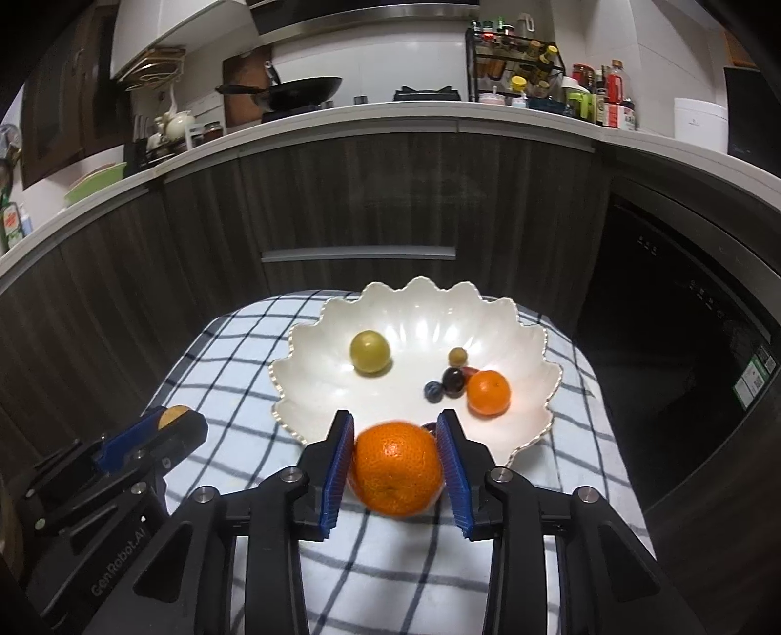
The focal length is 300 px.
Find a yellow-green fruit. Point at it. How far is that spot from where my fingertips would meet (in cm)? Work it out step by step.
Where the fingertips would meet: pixel (398, 420), depth ≈ 12.9 cm
Yellow-green fruit: pixel (370, 350), depth ≈ 33.2 cm
Forward = object depth - fingertip depth = 33.2 - 12.9 = 20.3 cm
Right of the fingertips ≈ -2.9 cm
Down from the fingertips ≈ -2.2 cm
Distance = sqrt(forward^2 + right^2 + down^2) = sqrt(20.3^2 + (-2.9)^2 + (-2.2)^2) = 20.6 cm
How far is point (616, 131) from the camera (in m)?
0.410
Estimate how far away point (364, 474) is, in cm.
10.7
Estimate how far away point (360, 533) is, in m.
0.213
